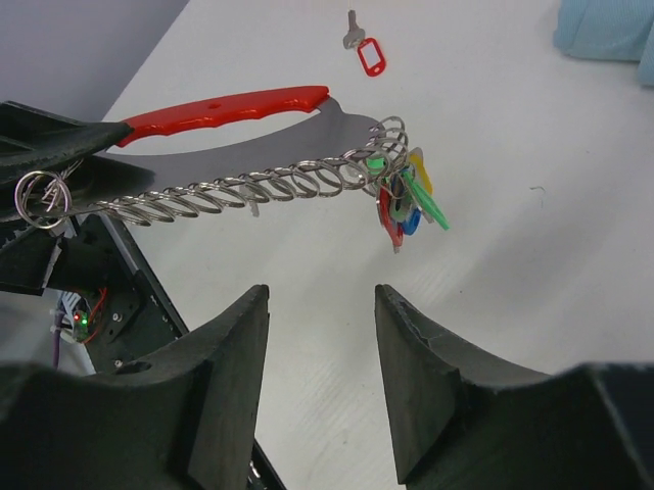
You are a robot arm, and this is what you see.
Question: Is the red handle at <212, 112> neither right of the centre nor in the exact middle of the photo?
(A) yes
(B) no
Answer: A

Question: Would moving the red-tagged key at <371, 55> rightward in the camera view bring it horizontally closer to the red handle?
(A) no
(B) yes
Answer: A

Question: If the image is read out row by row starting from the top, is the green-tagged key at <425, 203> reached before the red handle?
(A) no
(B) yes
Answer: A

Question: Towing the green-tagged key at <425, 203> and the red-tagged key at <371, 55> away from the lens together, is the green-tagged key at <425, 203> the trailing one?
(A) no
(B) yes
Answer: B

